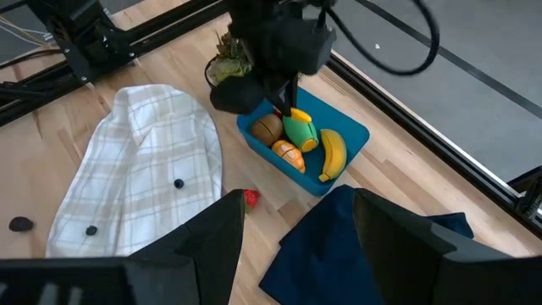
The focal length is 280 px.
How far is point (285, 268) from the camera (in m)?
0.392
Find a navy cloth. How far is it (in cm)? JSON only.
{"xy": [318, 271], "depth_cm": 38.6}
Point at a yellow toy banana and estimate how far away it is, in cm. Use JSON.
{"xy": [332, 139], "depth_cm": 46.0}
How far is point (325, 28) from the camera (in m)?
0.304
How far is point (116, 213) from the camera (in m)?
0.433
